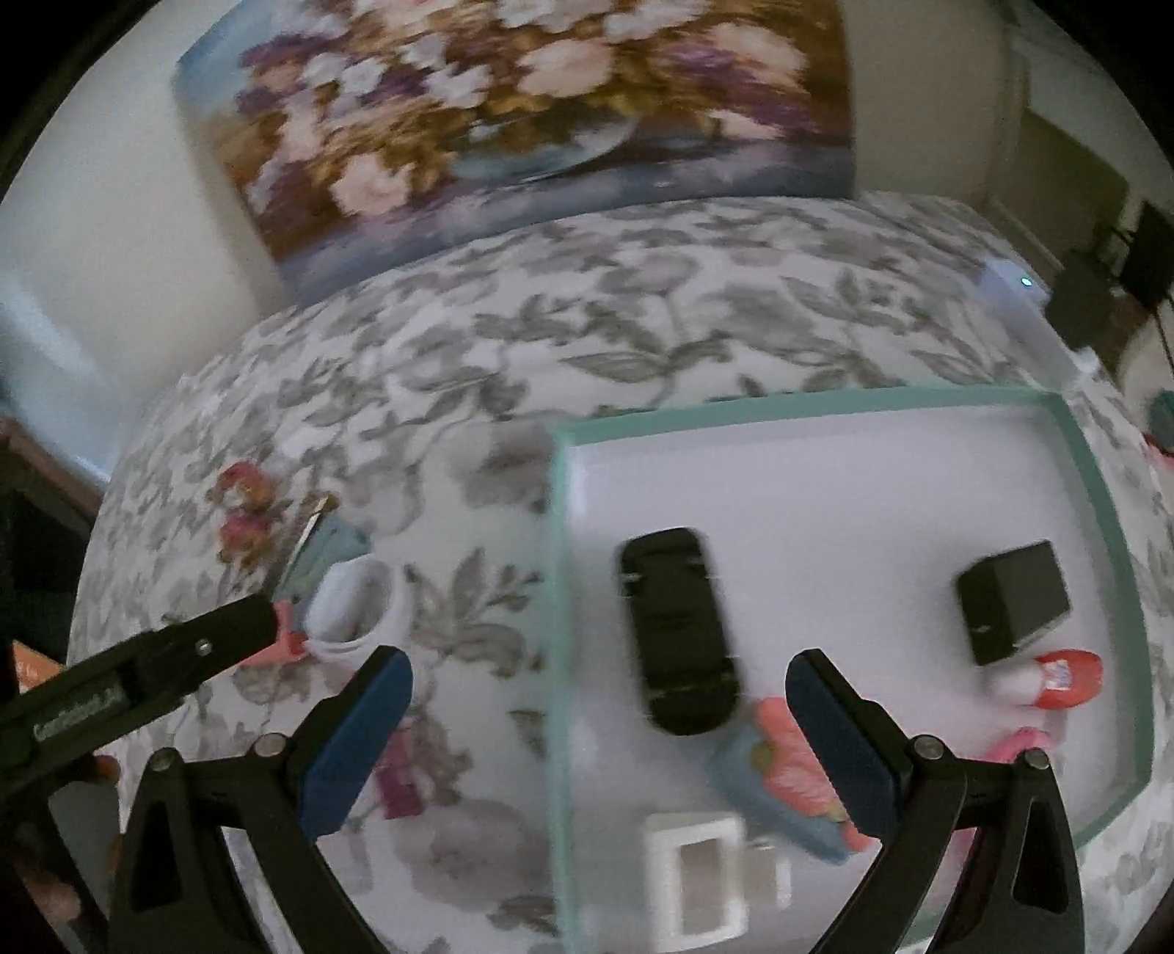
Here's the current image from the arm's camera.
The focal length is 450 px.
Q: Hey, can you tell me if the black toy car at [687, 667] is narrower than 14 mm? (Y/N)
A: N.
Q: relative to the floral cloth at [409, 395], is the black toy car left or right in the picture?
A: Right.
Q: If the robot picked up the floral cloth at [409, 395] and set it down at the tray at [837, 511], would the object move farther from the camera or closer to the camera?
A: Closer.
Q: Across the image, toward the floral cloth at [409, 395], which way does the tray at [837, 511] need to go? Left or right?
A: Left.
Q: If the floral cloth at [409, 395] were pushed to the black toy car, would it move closer to the viewer or farther from the viewer?
A: Closer.
